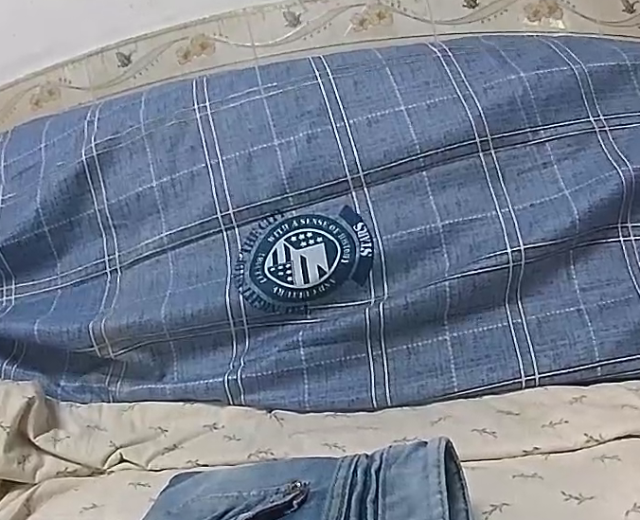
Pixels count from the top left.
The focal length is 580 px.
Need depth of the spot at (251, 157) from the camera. about 27.0 inches
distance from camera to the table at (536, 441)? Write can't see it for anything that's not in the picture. can't see it
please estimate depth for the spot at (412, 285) about 24.2 inches
